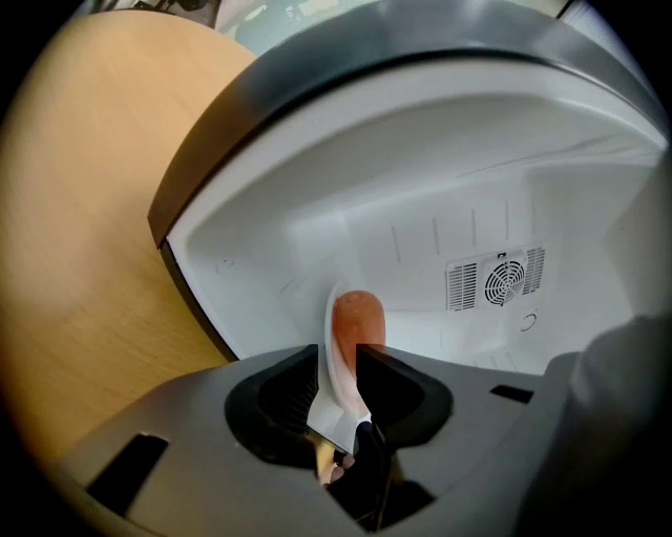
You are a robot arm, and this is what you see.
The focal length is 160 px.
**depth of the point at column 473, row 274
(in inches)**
approximately 8.2 in

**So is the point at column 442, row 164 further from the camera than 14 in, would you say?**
no

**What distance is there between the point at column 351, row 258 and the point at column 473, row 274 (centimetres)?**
approximately 19.9 cm

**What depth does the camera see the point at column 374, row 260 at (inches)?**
approximately 9.6 in

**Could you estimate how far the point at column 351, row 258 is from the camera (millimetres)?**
approximately 232 mm

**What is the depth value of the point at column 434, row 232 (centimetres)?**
approximately 20.3 cm

